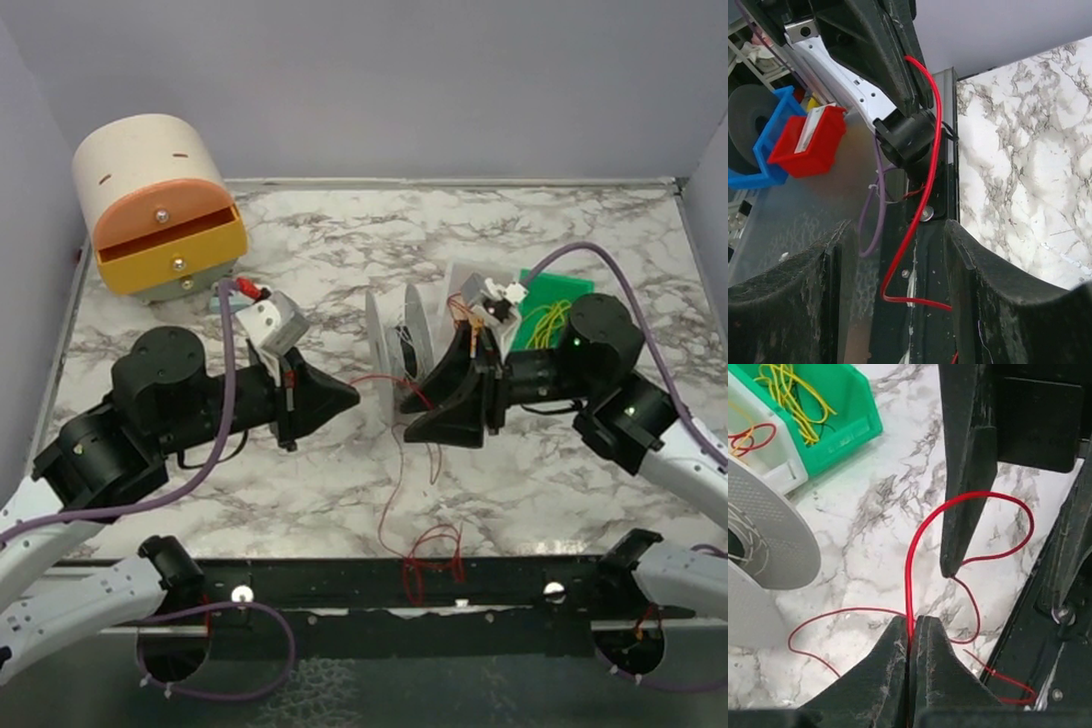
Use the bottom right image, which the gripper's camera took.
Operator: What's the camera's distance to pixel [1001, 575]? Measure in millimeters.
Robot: Pixel [1001, 575] appears at a camera distance of 568 millimeters.
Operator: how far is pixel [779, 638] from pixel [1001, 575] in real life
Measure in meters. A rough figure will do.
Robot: Going straight from pixel [1001, 575] to pixel [779, 638] covers 0.29 meters.
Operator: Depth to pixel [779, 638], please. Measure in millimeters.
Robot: The camera sees pixel [779, 638] at a depth of 384 millimeters.
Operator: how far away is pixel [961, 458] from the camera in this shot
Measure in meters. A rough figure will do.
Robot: From the lens, pixel [961, 458] is about 0.19 meters away.
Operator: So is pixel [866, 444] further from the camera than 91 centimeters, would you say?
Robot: no
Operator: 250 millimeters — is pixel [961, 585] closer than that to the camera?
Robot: no
